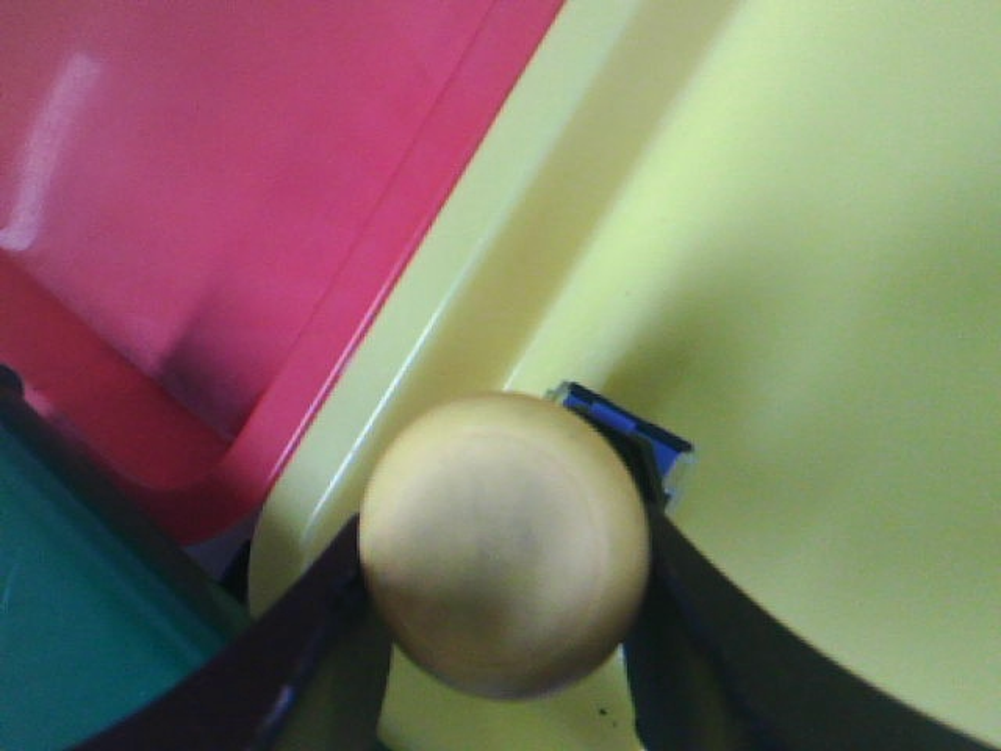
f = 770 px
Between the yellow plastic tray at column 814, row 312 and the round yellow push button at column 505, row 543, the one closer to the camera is the round yellow push button.
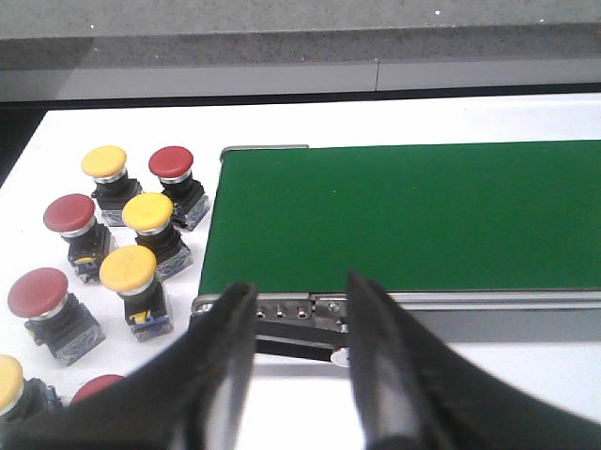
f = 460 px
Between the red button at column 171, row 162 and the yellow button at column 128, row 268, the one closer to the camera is the yellow button.
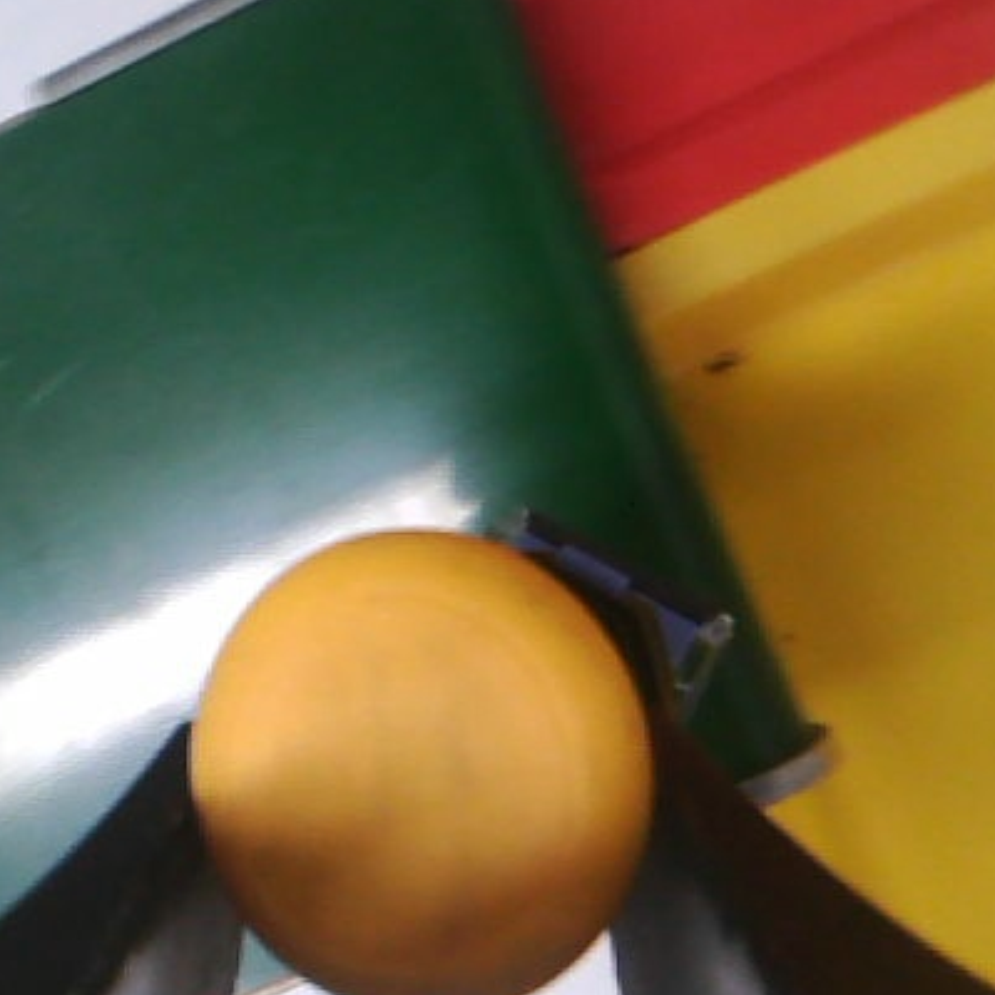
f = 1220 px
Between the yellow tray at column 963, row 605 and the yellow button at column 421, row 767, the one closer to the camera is the yellow button.
